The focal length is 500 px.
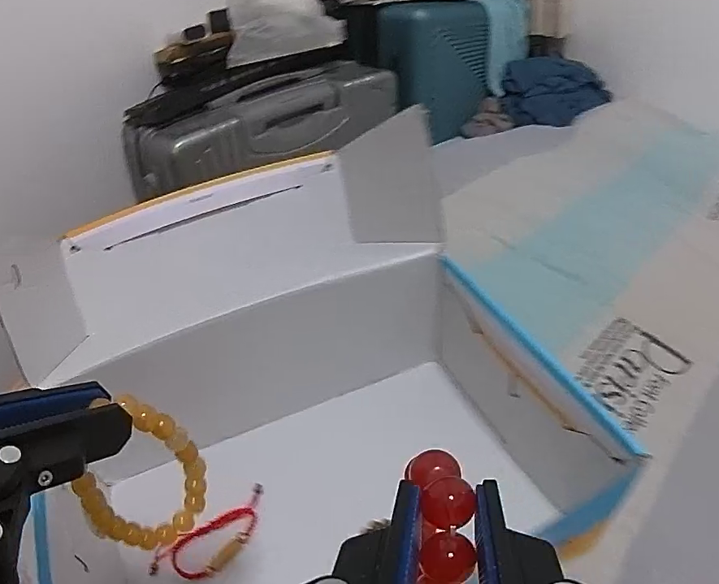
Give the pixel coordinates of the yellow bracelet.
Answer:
[155,487]

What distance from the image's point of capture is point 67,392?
0.146 meters

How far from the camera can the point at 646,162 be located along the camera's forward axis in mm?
802

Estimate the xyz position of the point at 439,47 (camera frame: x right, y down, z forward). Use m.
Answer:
(0.130, -0.466, 0.858)

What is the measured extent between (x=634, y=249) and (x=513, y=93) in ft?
1.728

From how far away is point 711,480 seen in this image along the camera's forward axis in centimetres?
33.3

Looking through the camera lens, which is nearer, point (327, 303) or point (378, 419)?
point (327, 303)

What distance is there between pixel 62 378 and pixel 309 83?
63.6 centimetres

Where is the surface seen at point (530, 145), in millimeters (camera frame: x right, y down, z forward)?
(312, -287, 887)

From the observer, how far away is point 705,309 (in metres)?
0.517

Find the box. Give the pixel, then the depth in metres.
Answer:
(277, 317), 0.370 metres

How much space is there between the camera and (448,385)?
43.7 centimetres

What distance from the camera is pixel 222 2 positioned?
81.8 centimetres

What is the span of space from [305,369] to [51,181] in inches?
27.02

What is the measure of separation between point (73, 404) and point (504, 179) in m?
0.734

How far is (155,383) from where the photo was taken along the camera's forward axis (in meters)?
0.351

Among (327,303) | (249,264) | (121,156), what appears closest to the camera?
(327,303)

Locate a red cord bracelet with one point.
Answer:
[216,544]

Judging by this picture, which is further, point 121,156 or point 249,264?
point 121,156

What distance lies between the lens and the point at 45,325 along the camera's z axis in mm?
380

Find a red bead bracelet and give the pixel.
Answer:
(443, 552)
